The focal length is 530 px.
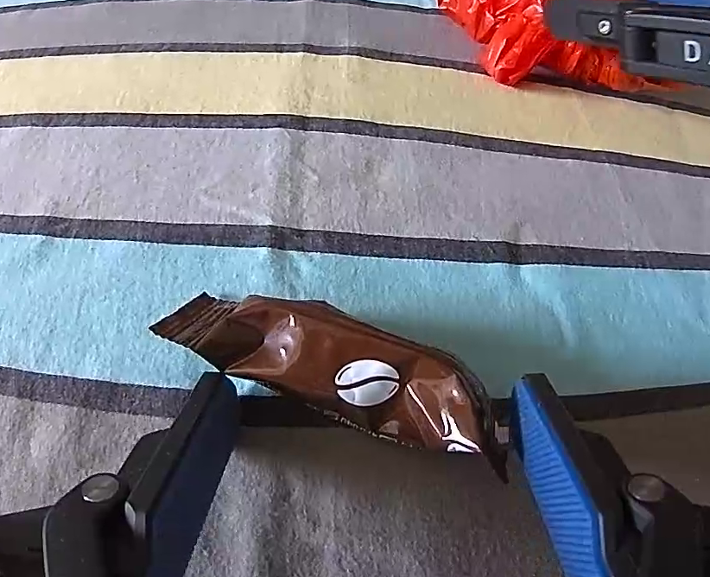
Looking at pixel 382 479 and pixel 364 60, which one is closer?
pixel 382 479

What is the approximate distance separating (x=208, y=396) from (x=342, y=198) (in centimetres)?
8.0

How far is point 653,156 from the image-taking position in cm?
19.6

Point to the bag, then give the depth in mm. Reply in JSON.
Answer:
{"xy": [506, 21], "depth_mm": 208}

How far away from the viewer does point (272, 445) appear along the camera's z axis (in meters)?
0.12

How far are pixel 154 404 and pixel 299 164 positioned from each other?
0.09 metres

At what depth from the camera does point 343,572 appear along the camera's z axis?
4.10 inches

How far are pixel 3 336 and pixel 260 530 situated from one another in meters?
0.09

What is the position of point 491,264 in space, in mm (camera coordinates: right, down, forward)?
(41, -7, 155)

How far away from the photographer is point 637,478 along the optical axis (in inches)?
3.02

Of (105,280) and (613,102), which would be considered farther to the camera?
(613,102)

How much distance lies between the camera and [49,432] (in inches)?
4.38

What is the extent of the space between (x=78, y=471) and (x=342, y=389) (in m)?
0.07

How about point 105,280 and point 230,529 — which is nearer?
point 230,529

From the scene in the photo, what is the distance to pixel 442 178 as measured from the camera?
17.2 centimetres

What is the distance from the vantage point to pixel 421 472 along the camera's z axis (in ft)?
0.39

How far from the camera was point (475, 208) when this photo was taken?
16.6cm

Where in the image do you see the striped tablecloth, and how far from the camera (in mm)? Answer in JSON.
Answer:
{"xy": [212, 159], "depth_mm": 166}

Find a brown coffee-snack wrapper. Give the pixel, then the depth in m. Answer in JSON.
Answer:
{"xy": [351, 375], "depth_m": 0.113}

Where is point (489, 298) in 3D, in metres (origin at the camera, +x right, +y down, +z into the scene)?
(0.038, 0.003, 0.149)
